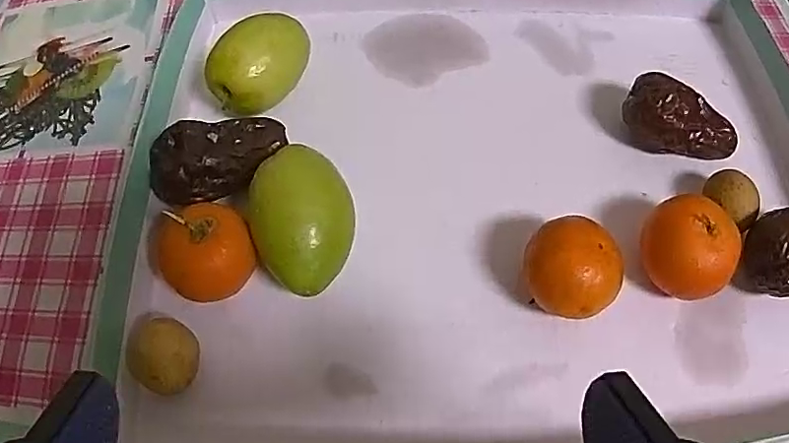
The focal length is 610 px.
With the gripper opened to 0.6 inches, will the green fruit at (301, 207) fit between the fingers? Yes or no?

no

